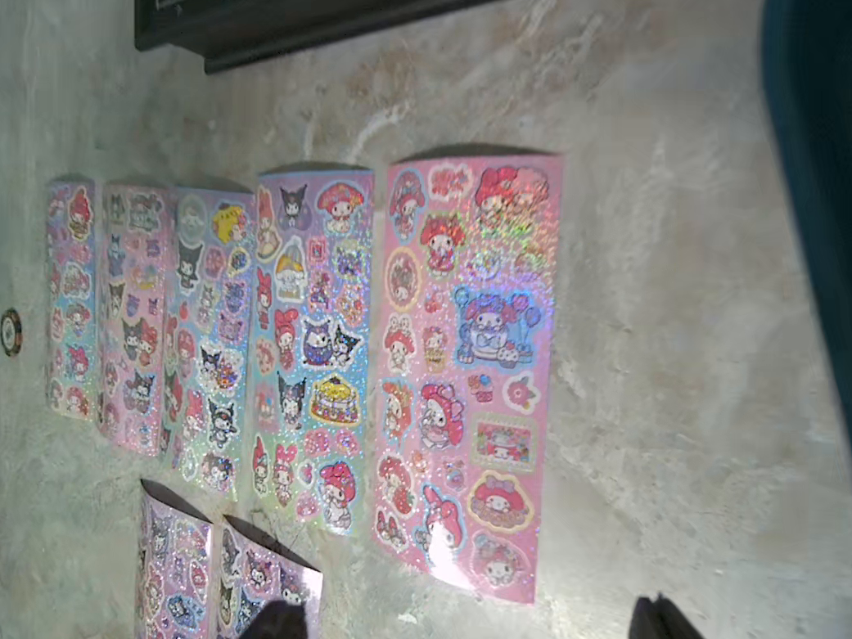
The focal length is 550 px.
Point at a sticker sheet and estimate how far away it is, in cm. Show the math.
Pixel: (466, 272)
Opposite edges: (445, 581), (474, 158)
Size in the image = sqrt((474 - 445)^2 + (581 - 158)^2) = 424 px
True size ≈ 17.5 cm
Distance = focal length * true size / size in the image = 550 * 17.5 / 424 = 22.7 cm
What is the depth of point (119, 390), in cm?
38.2
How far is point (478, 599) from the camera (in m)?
0.243
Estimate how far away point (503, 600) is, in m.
0.236
